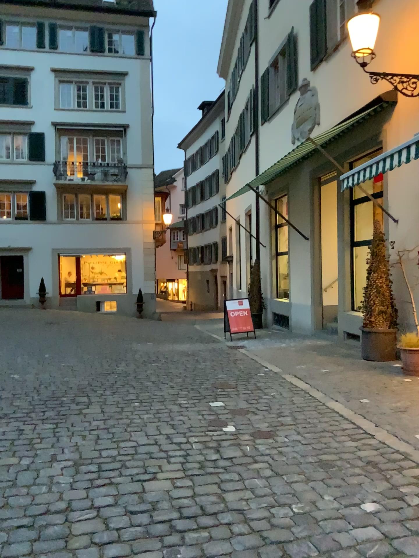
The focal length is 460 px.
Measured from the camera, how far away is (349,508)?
2664 millimetres

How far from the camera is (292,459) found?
3359 mm

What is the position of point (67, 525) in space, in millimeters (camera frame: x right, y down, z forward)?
(-750, 1346, 2463)

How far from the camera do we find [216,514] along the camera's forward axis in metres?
2.60

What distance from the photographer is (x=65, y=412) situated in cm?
447

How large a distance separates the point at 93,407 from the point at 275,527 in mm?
2631

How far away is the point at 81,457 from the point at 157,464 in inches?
22.6

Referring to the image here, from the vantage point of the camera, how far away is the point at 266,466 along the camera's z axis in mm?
3244

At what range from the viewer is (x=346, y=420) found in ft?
13.9

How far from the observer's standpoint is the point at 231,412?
15.0 feet

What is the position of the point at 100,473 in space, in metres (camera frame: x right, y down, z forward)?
(-0.73, 1.34, 3.11)

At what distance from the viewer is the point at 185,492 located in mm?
2848

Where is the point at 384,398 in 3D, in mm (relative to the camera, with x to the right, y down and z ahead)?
(1836, 1320, 4840)

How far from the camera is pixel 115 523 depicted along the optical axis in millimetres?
2492
